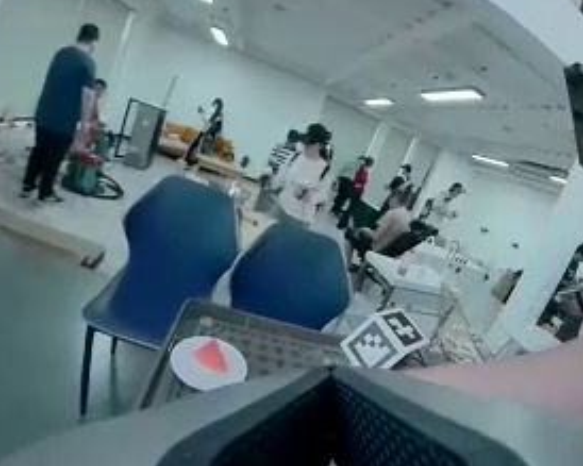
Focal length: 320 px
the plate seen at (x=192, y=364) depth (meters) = 0.61
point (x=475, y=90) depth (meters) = 2.93
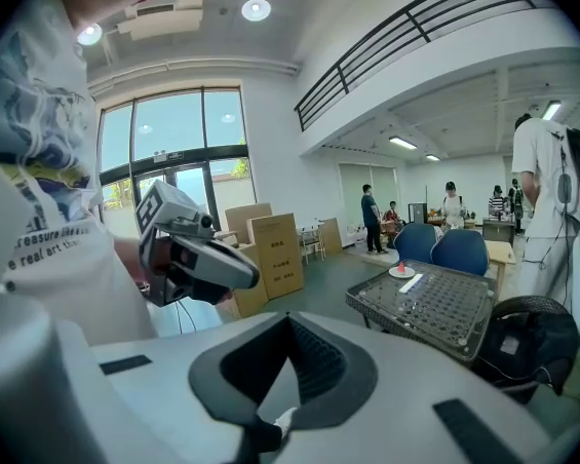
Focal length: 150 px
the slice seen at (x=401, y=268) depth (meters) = 0.78
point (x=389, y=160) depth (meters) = 5.09
